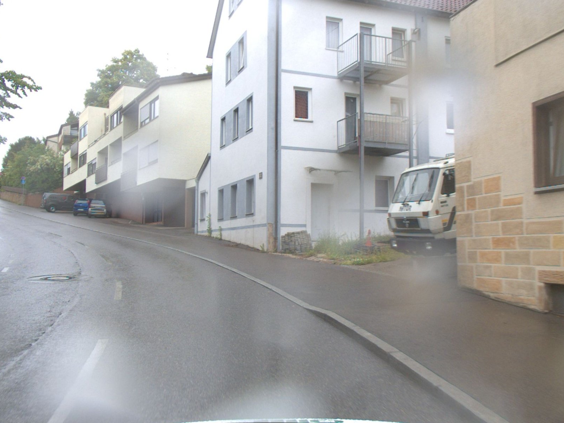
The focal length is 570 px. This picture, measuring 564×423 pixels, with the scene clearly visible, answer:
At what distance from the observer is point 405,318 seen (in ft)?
26.0

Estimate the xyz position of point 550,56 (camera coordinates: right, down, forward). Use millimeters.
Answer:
(3716, -2044, 7972)

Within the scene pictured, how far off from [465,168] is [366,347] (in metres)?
4.61

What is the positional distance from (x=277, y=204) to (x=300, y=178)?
126 centimetres

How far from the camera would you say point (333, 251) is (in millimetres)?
16729

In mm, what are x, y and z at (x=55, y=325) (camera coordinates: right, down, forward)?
(-3107, 1490, 7736)

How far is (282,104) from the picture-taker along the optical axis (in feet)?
64.1

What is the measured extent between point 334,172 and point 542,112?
12.1 metres

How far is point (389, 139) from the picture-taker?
63.0ft

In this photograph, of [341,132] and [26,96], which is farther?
[341,132]

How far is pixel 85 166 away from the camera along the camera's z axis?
54099 millimetres

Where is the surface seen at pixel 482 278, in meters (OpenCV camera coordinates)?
(3.28, 1.04, 9.38)

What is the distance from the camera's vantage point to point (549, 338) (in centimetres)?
702

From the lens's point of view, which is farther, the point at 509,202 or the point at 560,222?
the point at 509,202

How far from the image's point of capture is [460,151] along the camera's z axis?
32.8 feet

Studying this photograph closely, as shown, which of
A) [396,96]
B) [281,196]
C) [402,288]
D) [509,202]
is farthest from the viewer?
[396,96]

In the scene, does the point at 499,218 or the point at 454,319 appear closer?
the point at 454,319

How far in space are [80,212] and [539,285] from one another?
1829 inches

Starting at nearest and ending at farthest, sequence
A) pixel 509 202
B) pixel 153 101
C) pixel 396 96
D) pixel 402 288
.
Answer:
1. pixel 509 202
2. pixel 402 288
3. pixel 396 96
4. pixel 153 101

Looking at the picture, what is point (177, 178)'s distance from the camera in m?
34.5

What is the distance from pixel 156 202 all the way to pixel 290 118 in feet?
82.3

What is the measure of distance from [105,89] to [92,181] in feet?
104

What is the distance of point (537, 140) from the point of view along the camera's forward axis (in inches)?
323
